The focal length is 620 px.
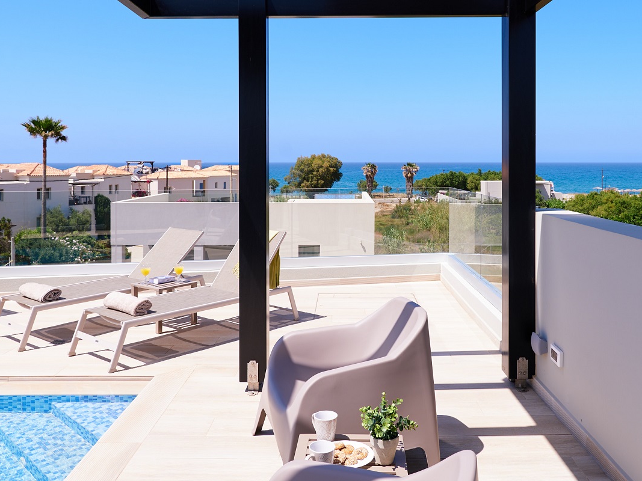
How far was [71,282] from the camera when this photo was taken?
779 centimetres

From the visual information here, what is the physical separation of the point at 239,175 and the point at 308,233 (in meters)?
4.59

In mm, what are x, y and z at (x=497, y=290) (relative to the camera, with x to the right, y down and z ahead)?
(1470, 417, 5045)

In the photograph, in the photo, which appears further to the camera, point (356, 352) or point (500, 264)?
point (500, 264)

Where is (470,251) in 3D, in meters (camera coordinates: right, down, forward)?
(1.62, 0.12, 6.60)

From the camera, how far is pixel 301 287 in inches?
326

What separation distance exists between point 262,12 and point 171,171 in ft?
63.8

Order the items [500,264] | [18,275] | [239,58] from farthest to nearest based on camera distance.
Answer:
[18,275] → [500,264] → [239,58]

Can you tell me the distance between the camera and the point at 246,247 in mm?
3989

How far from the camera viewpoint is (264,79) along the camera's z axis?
3.89 m

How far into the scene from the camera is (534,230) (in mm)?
3931

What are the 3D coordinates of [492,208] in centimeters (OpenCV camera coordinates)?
(147, -28, 521)

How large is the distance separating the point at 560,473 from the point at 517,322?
4.27ft

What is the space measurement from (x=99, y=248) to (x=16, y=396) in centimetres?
404

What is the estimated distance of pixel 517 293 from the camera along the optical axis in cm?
394

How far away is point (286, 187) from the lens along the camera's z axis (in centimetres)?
849

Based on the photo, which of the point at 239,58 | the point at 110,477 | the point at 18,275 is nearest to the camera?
the point at 110,477

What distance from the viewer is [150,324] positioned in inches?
245

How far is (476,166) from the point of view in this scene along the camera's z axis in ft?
208

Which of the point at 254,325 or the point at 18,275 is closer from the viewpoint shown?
the point at 254,325

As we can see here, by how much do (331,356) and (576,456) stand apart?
133cm

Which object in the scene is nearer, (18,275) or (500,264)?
(500,264)

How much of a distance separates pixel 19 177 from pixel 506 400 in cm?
2668
